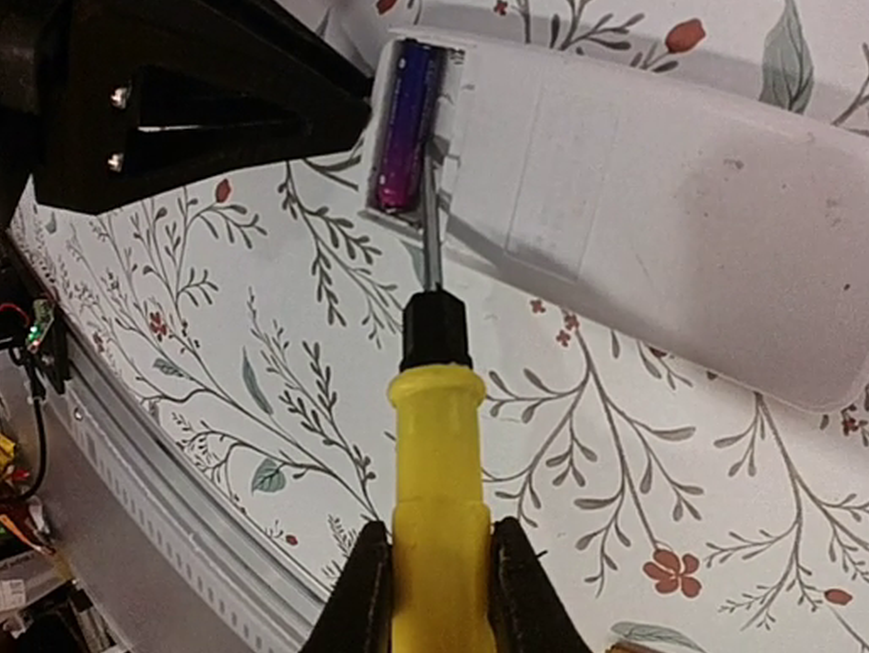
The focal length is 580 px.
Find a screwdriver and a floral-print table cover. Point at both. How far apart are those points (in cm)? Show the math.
Screwdriver: pixel (442, 513), depth: about 8.6 cm
Floral-print table cover: pixel (709, 520), depth: about 12.7 cm
Offset in the image plane: about 7.5 cm
Depth offset = 12.7 - 8.6 = 4.1 cm
Distance = sqrt(offset in the image plane^2 + depth offset^2) = sqrt(7.5^2 + 4.1^2) = 8.5 cm
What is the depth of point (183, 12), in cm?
10.8
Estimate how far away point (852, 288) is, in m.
0.087
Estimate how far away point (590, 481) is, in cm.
14.5
